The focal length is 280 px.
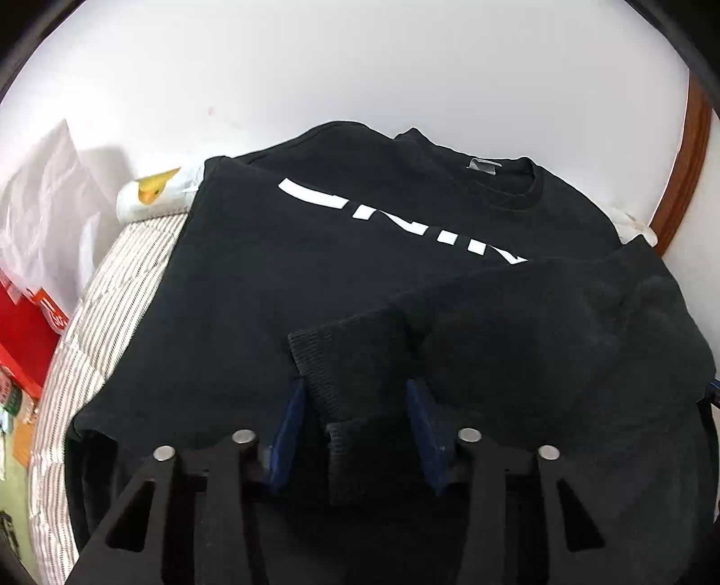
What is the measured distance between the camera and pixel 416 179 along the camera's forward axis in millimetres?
224

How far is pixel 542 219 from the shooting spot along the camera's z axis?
237 mm

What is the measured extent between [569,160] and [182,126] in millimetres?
515

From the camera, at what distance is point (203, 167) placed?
0.23m

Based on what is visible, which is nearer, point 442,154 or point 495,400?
point 495,400

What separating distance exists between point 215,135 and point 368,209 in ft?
0.68

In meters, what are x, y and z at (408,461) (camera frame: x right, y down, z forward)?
(0.022, 0.063, 0.105)

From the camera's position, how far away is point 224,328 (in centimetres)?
14.0

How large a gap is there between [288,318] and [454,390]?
95 millimetres

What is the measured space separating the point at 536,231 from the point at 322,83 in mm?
266

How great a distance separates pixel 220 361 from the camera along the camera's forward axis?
12.9 cm

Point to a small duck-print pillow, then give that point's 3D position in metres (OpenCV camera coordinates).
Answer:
[153,194], at (-0.214, -0.125, 0.213)

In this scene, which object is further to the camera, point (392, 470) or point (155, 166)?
point (155, 166)

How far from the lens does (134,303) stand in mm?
164

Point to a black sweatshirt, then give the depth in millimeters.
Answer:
(279, 279), 163 millimeters

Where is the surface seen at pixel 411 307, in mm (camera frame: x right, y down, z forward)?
(31, -3, 152)

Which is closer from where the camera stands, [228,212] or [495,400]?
[495,400]

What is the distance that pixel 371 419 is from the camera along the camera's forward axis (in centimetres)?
11.4

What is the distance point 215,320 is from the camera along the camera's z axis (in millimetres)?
142
